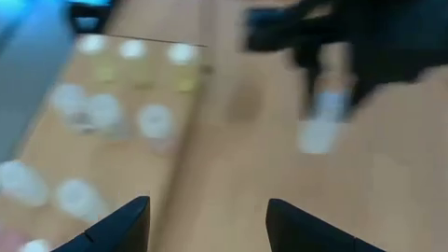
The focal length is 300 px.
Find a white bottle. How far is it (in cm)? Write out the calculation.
Location: (15, 180)
Edges: (12, 198), (27, 166)
Size in pixels = √((27 − 12)² + (198 − 166)²) = 35 px
Physical size ≈ 3.6 cm
Distance from the camera = focal length × physical size / size in pixels = 300 × 3.6 / 35 = 30.9 cm
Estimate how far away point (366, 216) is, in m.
0.35
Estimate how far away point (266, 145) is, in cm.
40.2
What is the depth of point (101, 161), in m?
0.36
